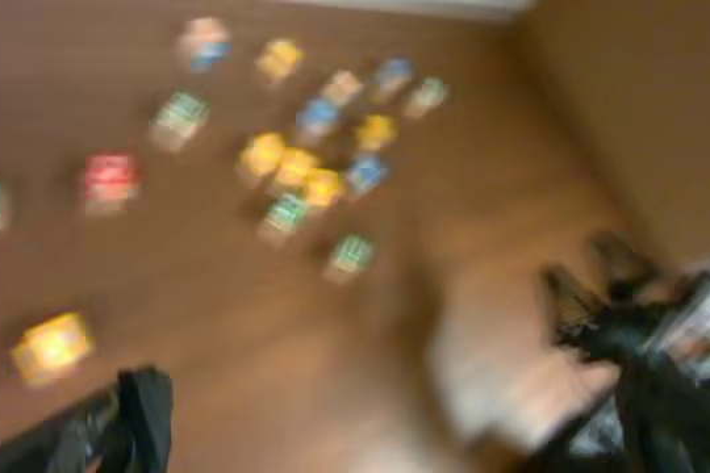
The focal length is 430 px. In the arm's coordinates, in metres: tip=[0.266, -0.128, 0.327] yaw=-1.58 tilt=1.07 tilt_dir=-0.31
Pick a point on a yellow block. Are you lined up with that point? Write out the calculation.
Yellow block: at (51, 344)
Spot straight below the gripper: (181, 461)
Error right in the image ≈ -0.118 m
Error up in the image ≈ 0.080 m
Image right, in the arm's axes = (cos(yaw), sin(yaw)) = (cos(-1.58), sin(-1.58)) = (-0.009, -1.000)
Image up, in the arm's axes = (-sin(yaw), cos(yaw)) = (1.000, -0.009)
Move = error right × image right + error up × image up = -0.118 × (-0.009, -1.000) + 0.080 × (1.000, -0.009) = (0.081, 0.117) m
Target = tip + move = (0.266, -0.128) + (0.081, 0.117) = (0.347, -0.011) m
Distance to move = √(0.081² + 0.117²) = 0.142 m
Lined up (within 0.02 m)? 0.142 ≥ 0.02, so no
